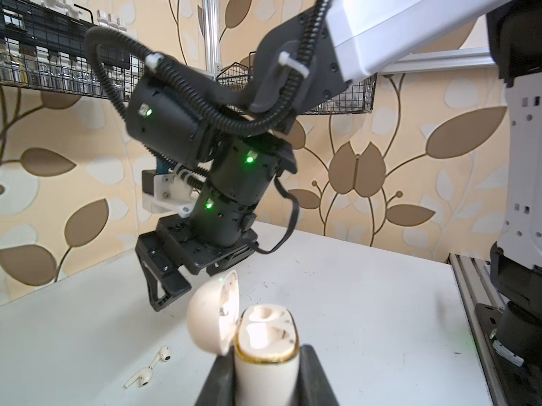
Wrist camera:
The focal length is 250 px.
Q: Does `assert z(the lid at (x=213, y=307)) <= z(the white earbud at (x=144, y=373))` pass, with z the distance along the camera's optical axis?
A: Yes
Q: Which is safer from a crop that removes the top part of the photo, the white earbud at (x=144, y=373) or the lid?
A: The white earbud
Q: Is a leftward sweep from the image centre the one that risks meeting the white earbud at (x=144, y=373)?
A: Yes
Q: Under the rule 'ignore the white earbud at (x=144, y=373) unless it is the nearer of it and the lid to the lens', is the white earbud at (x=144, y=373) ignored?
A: Yes
